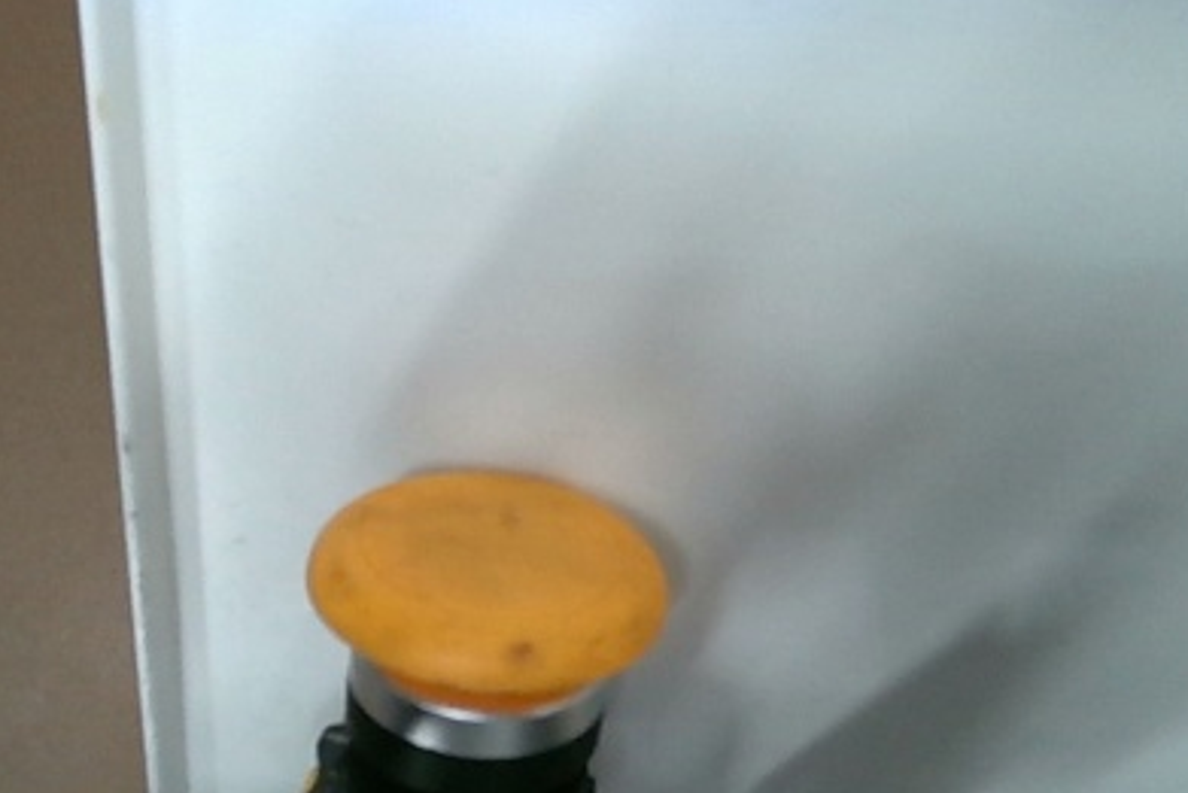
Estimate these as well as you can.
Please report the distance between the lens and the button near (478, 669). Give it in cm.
It's about 12.0 cm away.
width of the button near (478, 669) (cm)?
Just about 2.8 cm.
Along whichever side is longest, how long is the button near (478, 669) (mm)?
around 40 mm
